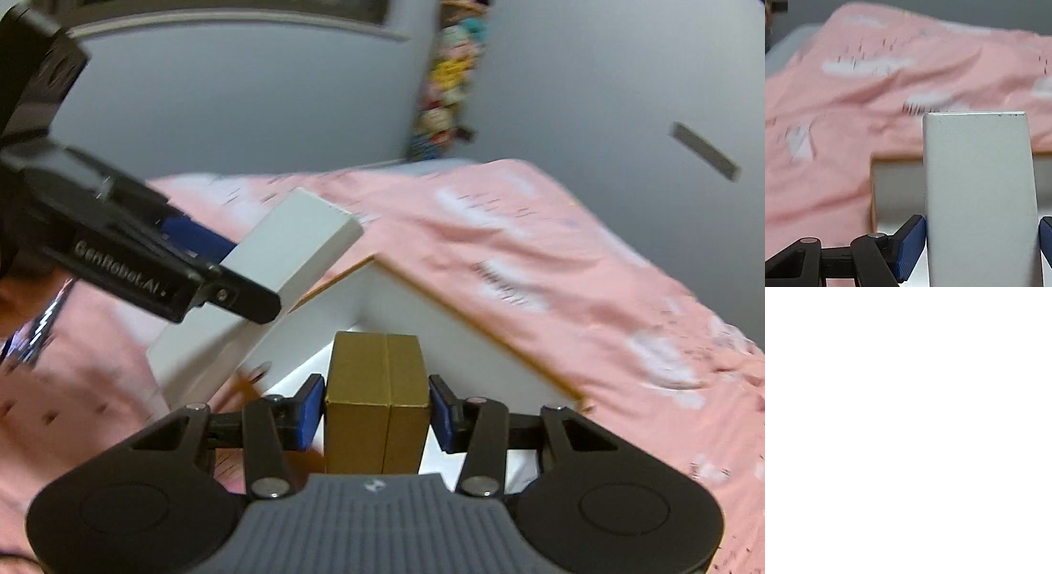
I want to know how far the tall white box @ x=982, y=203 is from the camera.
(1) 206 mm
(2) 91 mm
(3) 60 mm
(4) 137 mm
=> 4
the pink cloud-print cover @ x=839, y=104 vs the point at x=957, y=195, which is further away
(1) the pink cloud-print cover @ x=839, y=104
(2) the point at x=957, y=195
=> 1
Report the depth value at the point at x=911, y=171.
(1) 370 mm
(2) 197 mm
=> 1
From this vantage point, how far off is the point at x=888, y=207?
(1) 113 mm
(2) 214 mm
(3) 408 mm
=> 3
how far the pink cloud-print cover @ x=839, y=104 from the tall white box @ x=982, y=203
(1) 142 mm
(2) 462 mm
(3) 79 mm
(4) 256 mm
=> 2
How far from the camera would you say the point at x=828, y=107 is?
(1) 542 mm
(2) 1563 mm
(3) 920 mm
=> 1
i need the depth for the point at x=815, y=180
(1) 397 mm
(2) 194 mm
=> 1
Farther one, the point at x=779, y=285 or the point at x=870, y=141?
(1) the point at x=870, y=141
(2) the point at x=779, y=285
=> 1
